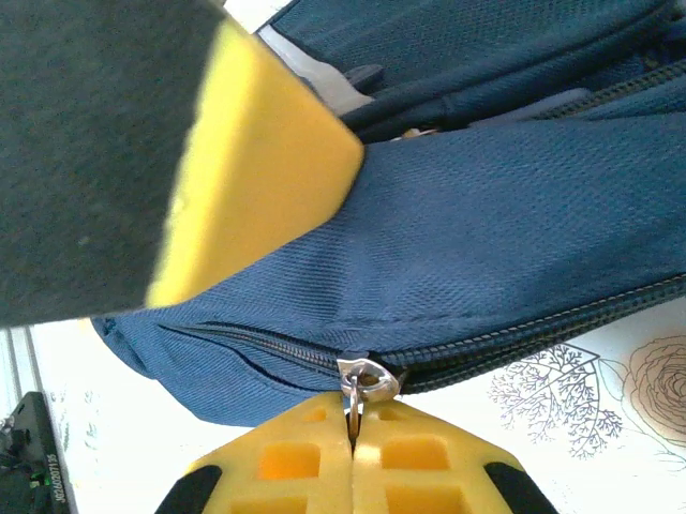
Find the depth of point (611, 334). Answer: Roughly 16.3 cm.
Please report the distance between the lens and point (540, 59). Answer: Around 9.3 cm.
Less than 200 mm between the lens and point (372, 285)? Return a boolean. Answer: True
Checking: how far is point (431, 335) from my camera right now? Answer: Looks like 8.4 cm.
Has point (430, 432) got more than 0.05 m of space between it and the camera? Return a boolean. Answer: True
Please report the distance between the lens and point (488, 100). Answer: Maybe 9.4 cm.
